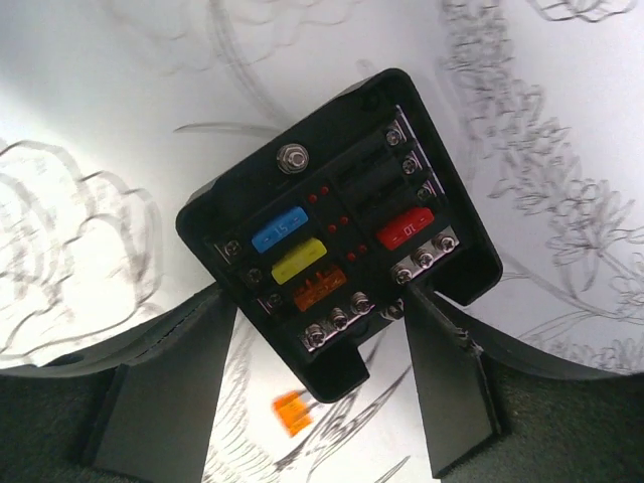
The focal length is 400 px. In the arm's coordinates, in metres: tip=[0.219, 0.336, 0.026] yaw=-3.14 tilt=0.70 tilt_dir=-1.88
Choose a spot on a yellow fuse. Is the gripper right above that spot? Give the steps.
Yellow fuse: at (312, 251)
Going straight down, the gripper lands at: (310, 291)
Error right in the image ≈ -0.002 m
Error up in the image ≈ 0.019 m
Image right, in the arm's axes = (cos(yaw), sin(yaw)) = (cos(-3.14), sin(-3.14)) = (-1.000, -0.002)
Image up, in the arm's axes = (-sin(yaw), cos(yaw)) = (0.002, -1.000)
Move = error right × image right + error up × image up = -0.002 × (-1.000, -0.002) + 0.019 × (0.002, -1.000) = (0.002, -0.019) m
Goal = tip + move = (0.219, 0.336) + (0.002, -0.019) = (0.221, 0.317) m
Length of the move = √(0.002² + (-0.019)²) = 0.019 m
Lined up (within 0.02 m)? 0.019 < 0.02, so yes
